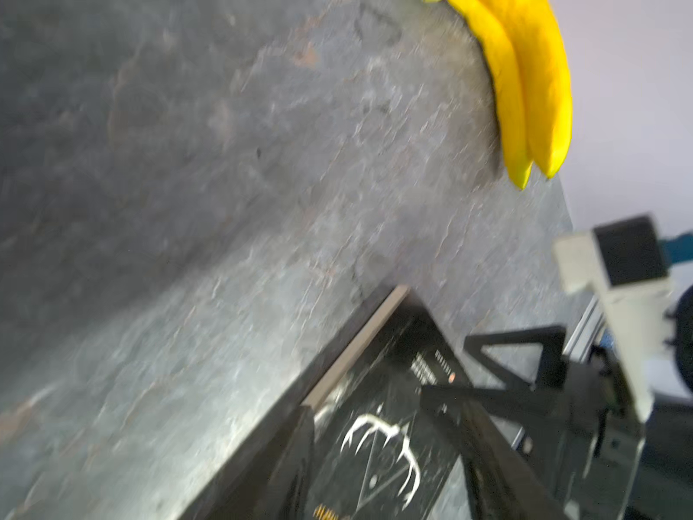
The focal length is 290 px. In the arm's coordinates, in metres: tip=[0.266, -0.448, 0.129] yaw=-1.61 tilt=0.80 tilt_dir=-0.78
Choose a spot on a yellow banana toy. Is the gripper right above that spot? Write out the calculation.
Yellow banana toy: pixel (517, 24)
Going straight down, the gripper lands at: (278, 357)
Gap right in the picture ≈ 0.195 m
Gap up in the picture ≈ 0.269 m
Picture right, in the arm's axes = (cos(yaw), sin(yaw)) = (cos(-1.61), sin(-1.61)) = (-0.039, -0.999)
Picture up, in the arm's axes = (-sin(yaw), cos(yaw)) = (0.999, -0.039)
Move = gap right · picture right + gap up · picture up = 0.195 · (-0.039, -0.999) + 0.269 · (0.999, -0.039) = (0.261, -0.205) m
Goal = tip + move = (0.266, -0.448) + (0.261, -0.205) = (0.527, -0.653) m
Distance to move = √(0.261² + (-0.205)²) = 0.332 m
Lined up (within 0.02 m)? 0.332 ≥ 0.02, so no
